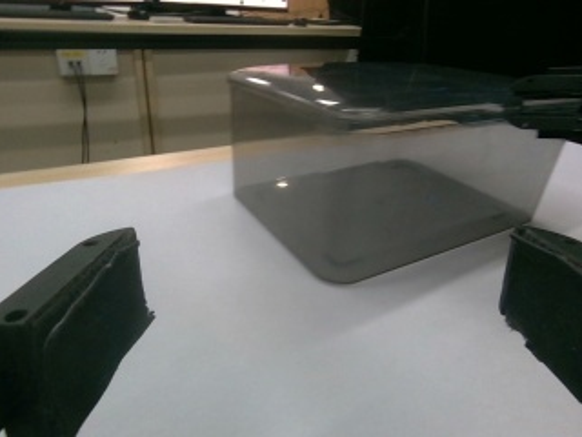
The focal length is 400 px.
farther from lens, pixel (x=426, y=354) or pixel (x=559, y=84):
Pixel (x=559, y=84)
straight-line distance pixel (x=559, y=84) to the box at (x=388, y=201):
12 cm
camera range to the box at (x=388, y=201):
23 cm
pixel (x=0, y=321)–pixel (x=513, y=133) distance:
29 cm
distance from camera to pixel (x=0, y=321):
6 cm
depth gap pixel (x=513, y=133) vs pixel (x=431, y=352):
6 cm
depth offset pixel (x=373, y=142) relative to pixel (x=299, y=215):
-5 cm
